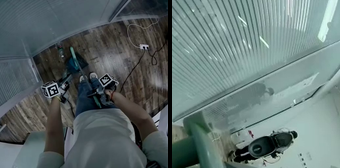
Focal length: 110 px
Which is the more faraway one, point (231, 130) or point (304, 100)?
Point (304, 100)
Is point (287, 35) in excess of 1 m from the lens? Reply YES or NO.
NO
Pick the nearer of point (199, 39) and point (268, 116).
Point (199, 39)
Which of the two, point (261, 159) or point (182, 27), is further from the camera?
Point (261, 159)
Any idea how far point (231, 130) is from point (287, 35)?
About 2.44 m
dist point (199, 39) to point (304, 100)?
About 3.23 m
